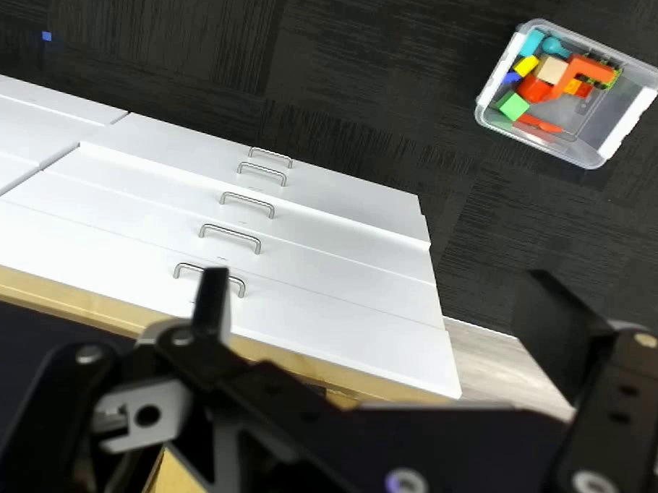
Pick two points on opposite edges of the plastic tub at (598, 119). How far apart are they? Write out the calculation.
Real size: about 34.6 cm
Edges: (496, 65), (634, 124)
Size in pixels = sqrt((634 - 496)^2 + (124 - 65)^2) = 150 px
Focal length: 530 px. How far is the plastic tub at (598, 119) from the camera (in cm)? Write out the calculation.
Depth = focal length * real size / size in pixels = 530 * 34.6 / 150 = 122.3 cm
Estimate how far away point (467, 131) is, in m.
1.426
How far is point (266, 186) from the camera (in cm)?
119.2
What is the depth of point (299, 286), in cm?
87.8
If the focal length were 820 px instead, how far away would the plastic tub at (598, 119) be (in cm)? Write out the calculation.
Depth = focal length * real size / size in pixels = 820 * 34.6 / 150 = 189.1 cm
